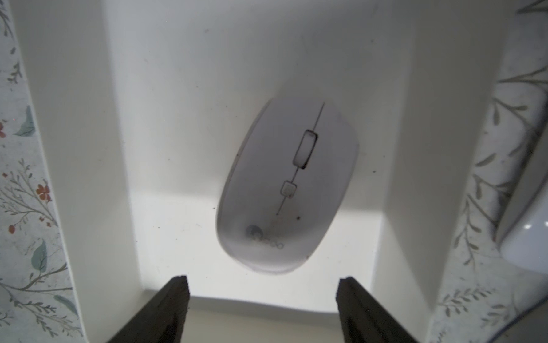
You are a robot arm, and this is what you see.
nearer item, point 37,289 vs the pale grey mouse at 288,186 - the pale grey mouse at 288,186
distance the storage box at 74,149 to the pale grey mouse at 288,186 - 11.2 cm
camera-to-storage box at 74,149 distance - 10.3 cm
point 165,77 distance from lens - 11.6 cm
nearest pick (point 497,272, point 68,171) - point 68,171
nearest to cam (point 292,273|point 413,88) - point 413,88
